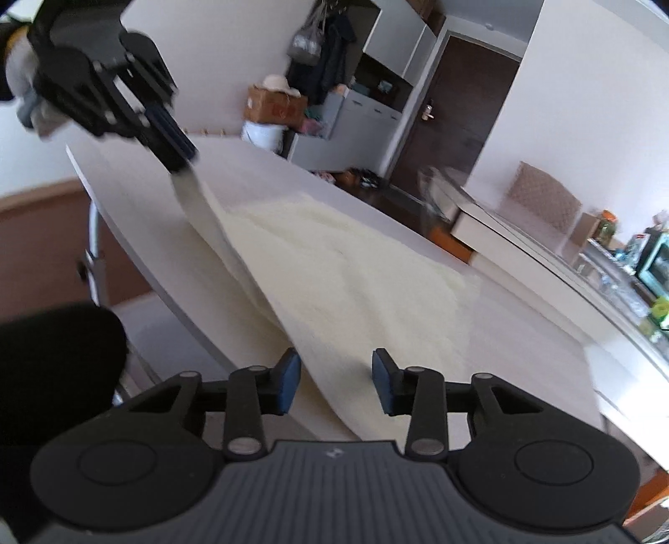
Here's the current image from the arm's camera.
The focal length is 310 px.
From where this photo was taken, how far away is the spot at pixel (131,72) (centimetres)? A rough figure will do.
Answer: roughly 16 cm
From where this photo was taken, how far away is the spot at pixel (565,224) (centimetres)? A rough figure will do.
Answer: roughly 133 cm
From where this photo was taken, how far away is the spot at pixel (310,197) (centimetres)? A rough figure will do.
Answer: roughly 44 cm
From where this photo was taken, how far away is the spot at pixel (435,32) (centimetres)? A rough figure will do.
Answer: roughly 247 cm
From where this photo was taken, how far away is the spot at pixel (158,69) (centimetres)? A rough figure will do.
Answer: roughly 19 cm
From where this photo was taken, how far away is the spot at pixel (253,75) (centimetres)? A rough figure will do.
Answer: roughly 179 cm
